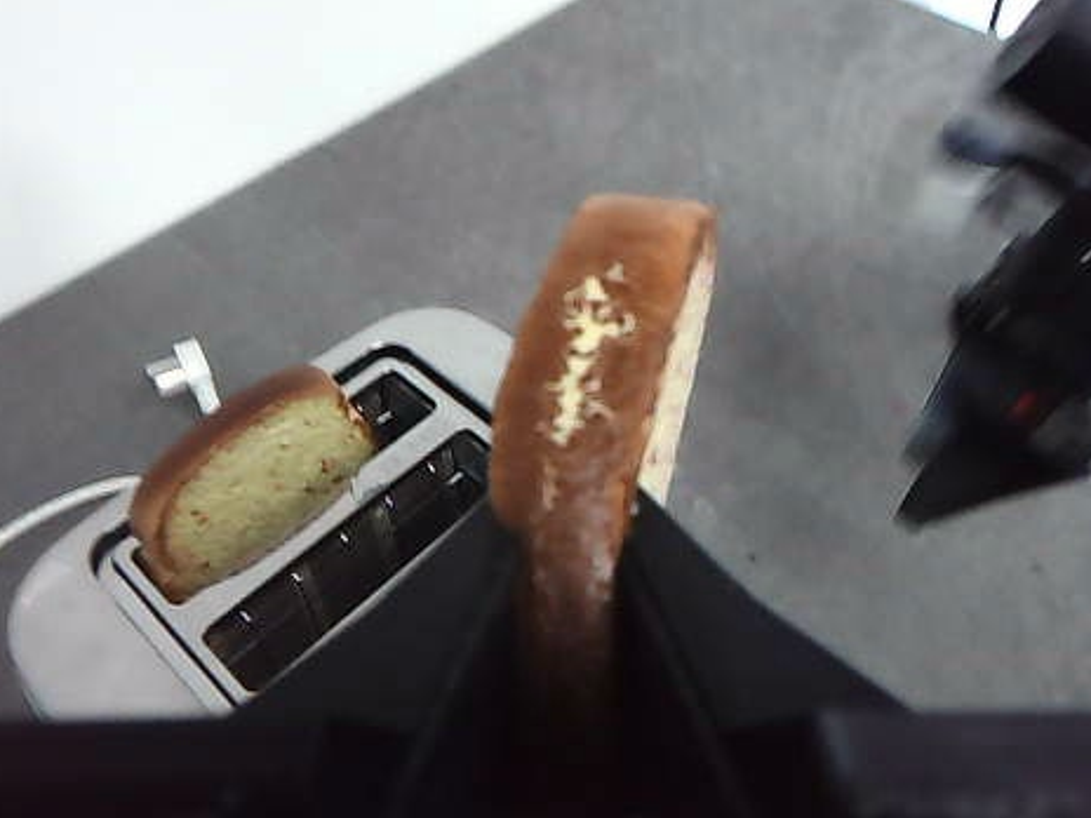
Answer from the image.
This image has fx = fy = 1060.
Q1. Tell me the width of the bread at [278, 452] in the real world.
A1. I'd put it at 6.3 centimeters.

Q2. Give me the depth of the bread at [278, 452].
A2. Its depth is about 46.0 centimeters.

